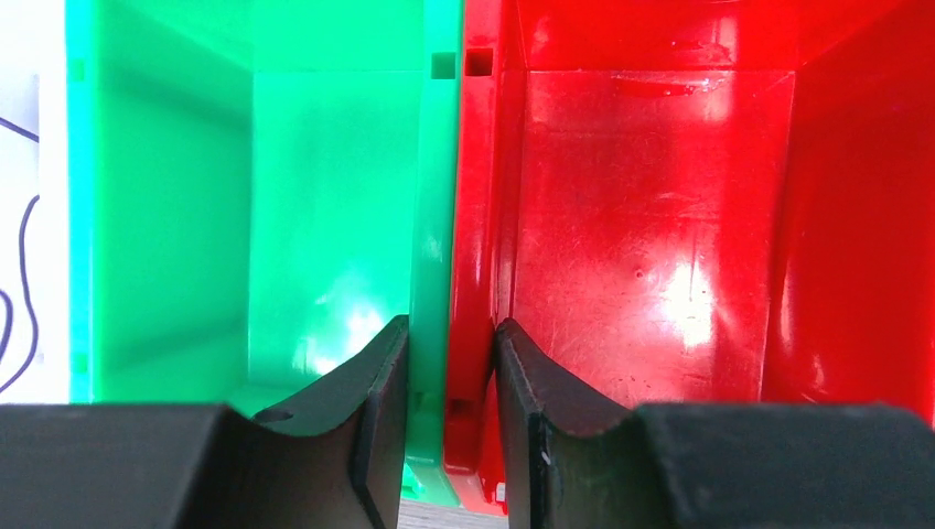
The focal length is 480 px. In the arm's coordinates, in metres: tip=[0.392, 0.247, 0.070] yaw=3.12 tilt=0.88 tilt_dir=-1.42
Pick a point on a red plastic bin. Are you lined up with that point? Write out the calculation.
Red plastic bin: at (696, 230)
Where the gripper would land if it went straight down: (452, 328)
Gap right in the image ≈ 0.085 m
Gap up in the image ≈ 0.033 m
Image right, in the arm's axes = (cos(yaw), sin(yaw)) = (cos(3.12), sin(3.12)) = (-1.000, 0.022)
Image up, in the arm's axes = (-sin(yaw), cos(yaw)) = (-0.022, -1.000)
Move = gap right * image right + gap up * image up = 0.085 * (-1.000, 0.022) + 0.033 * (-0.022, -1.000) = (-0.086, -0.031) m
New position = tip + move = (0.392, 0.247) + (-0.086, -0.031) = (0.306, 0.216) m
Length of the move = sqrt((-0.086)^2 + (-0.031)^2) = 0.091 m
Lined up (within 0.02 m)? 0.091 >= 0.02, so no
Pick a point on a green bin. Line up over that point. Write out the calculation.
Green bin: at (264, 109)
Where the gripper would land if it went straight down: (452, 328)
Gap right in the image ≈ -0.095 m
Gap up in the image ≈ 0.089 m
Image right, in the arm's axes = (cos(yaw), sin(yaw)) = (cos(3.12), sin(3.12)) = (-1.000, 0.022)
Image up, in the arm's axes = (-sin(yaw), cos(yaw)) = (-0.022, -1.000)
Move = gap right * image right + gap up * image up = -0.095 * (-1.000, 0.022) + 0.089 * (-0.022, -1.000) = (0.093, -0.091) m
New position = tip + move = (0.392, 0.247) + (0.093, -0.091) = (0.485, 0.156) m
Length of the move = sqrt(0.093^2 + (-0.091)^2) = 0.130 m
Lined up already (within 0.02 m)? 0.130 >= 0.02, so no
